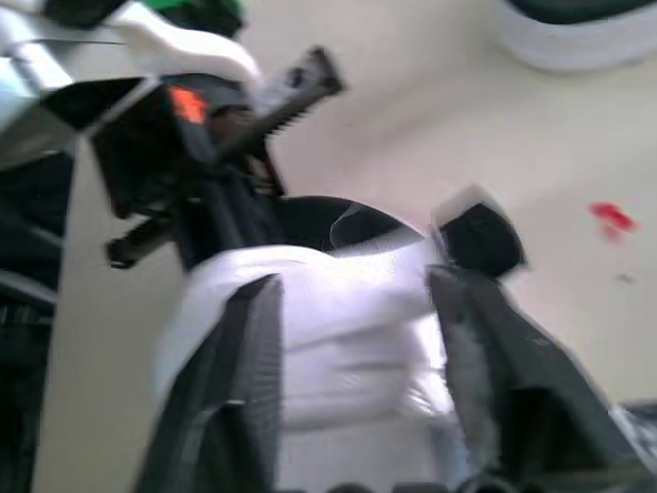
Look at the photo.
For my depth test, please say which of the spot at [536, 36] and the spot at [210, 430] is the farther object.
the spot at [536, 36]
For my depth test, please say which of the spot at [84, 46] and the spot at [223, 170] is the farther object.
the spot at [223, 170]
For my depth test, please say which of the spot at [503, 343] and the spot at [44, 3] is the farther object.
the spot at [44, 3]
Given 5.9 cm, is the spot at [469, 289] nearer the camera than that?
nope
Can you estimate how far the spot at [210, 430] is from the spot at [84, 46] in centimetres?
roughly 9.4 cm
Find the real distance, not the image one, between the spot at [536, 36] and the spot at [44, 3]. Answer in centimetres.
roughly 17.4 cm
